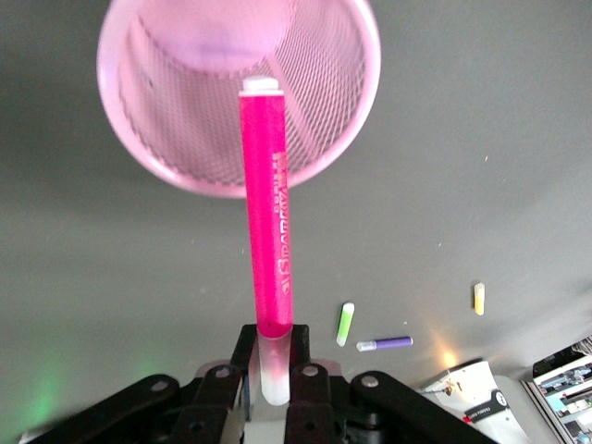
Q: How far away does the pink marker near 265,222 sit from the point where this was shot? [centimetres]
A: 12.3
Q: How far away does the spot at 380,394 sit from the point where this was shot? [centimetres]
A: 10.4
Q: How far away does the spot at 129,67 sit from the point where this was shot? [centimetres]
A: 11.9
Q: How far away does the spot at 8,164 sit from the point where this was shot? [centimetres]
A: 20.8
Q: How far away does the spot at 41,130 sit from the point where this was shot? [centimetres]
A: 19.8
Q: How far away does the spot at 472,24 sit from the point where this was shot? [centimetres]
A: 22.0
